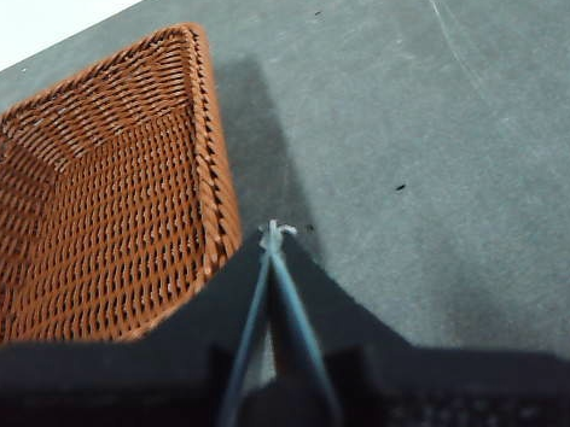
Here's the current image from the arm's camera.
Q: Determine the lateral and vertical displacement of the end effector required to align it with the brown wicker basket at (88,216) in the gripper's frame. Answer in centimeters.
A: 12.6 cm to the left / 11.2 cm down
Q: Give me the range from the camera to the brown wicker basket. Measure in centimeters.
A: around 36.8 cm
